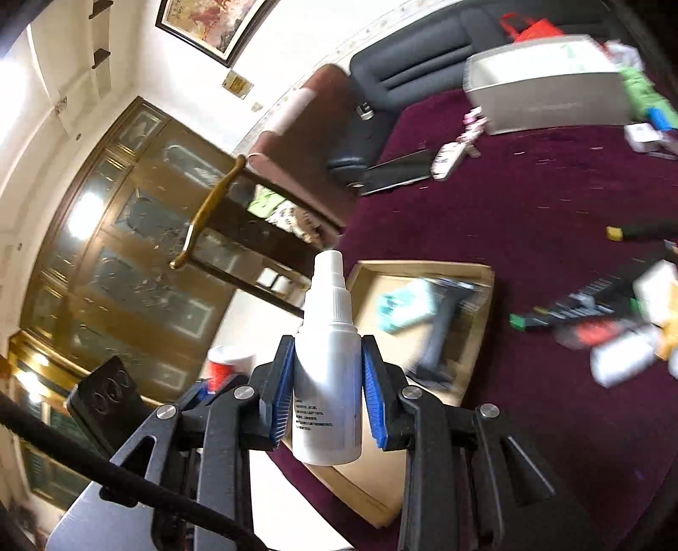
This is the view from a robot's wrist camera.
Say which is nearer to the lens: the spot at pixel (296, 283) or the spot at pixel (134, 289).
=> the spot at pixel (296, 283)
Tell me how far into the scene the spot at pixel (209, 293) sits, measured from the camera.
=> ~2.78 m
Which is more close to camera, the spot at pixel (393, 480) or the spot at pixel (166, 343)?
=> the spot at pixel (393, 480)
